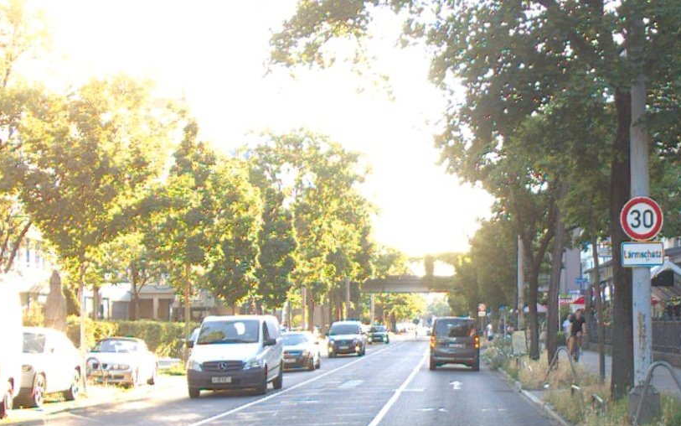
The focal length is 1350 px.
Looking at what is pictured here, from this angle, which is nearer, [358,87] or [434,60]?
[434,60]

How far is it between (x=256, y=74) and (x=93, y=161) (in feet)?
35.7

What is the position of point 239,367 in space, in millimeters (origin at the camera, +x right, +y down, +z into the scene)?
(-2442, 3596, 33101)

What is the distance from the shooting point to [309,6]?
76.7ft

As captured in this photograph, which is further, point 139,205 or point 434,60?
point 139,205

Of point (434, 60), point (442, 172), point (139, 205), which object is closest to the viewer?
point (434, 60)

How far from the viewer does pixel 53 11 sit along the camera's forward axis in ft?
161

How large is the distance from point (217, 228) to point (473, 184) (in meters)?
9.46

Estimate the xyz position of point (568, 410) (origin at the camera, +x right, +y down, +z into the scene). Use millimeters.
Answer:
(3808, 3143, 22319)

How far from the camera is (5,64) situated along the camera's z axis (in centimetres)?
4760

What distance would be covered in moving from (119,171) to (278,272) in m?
37.2

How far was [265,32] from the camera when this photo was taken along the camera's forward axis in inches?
940

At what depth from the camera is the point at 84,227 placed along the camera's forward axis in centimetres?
3434

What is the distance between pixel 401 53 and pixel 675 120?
26.0 feet

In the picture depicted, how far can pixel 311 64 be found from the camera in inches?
889

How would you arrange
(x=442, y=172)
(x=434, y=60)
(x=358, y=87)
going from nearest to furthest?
(x=434, y=60) → (x=358, y=87) → (x=442, y=172)

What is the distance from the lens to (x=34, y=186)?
33.3 metres

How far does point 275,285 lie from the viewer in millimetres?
70450

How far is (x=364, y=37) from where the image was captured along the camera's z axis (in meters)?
25.5

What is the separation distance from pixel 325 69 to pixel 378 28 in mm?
1234

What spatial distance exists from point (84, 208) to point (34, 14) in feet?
57.0

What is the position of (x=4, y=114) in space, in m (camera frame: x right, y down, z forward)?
(-10.85, -3.01, 45.50)
